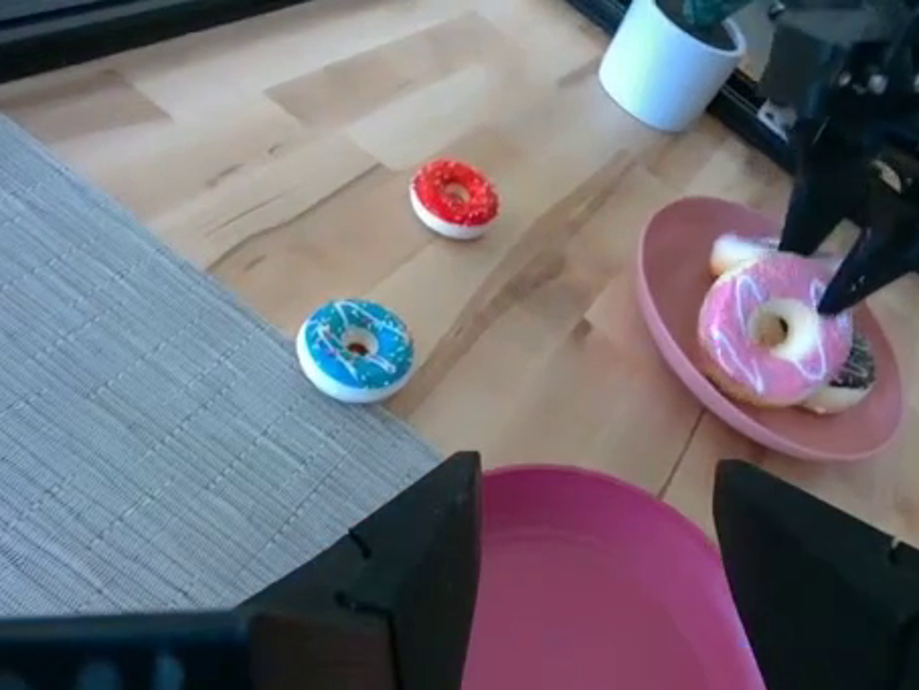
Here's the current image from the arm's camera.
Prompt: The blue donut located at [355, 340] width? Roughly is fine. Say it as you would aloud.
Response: forty-seven millimetres

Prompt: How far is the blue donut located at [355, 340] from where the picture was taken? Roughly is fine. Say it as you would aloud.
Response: two hundred eighty-five millimetres

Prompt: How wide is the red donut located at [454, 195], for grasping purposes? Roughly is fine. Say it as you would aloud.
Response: forty-nine millimetres

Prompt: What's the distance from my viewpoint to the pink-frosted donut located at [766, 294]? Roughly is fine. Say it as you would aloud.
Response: three hundred fifty-eight millimetres

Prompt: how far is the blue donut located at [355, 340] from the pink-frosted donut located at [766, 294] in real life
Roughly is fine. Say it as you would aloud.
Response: two hundred eighteen millimetres

